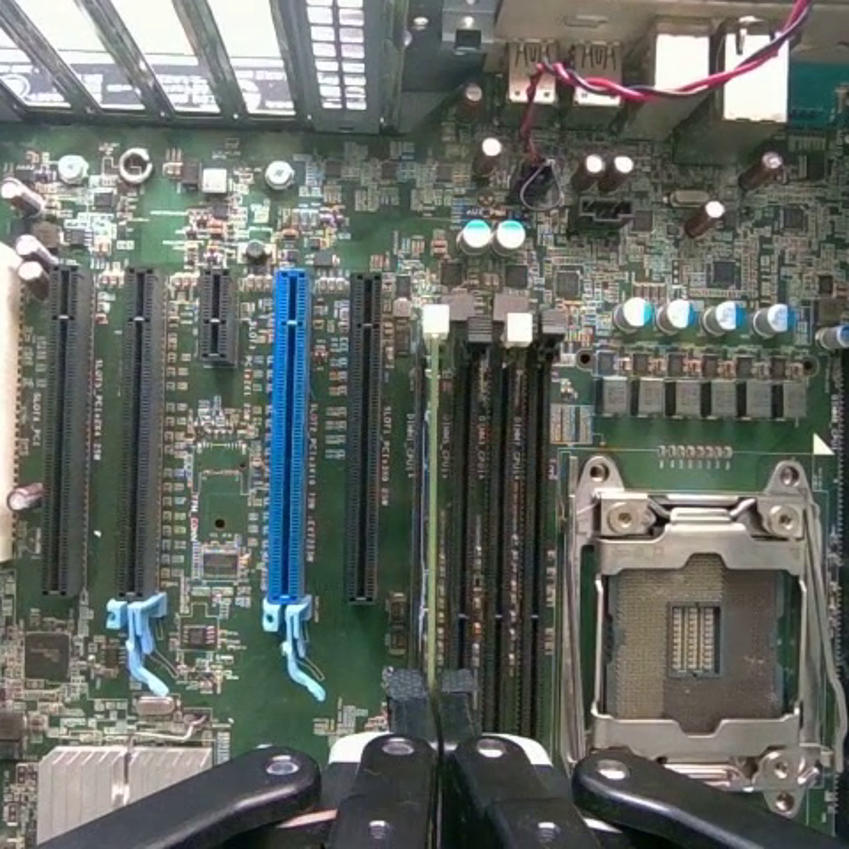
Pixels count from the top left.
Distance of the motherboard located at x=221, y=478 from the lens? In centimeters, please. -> 19.8 cm, roughly.
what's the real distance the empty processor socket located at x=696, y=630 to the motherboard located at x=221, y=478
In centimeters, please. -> It's about 14.3 cm.
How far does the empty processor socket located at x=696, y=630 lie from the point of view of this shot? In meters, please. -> It's roughly 0.199 m from the lens.
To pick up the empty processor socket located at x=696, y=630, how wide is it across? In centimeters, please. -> I'd put it at 4.9 cm.
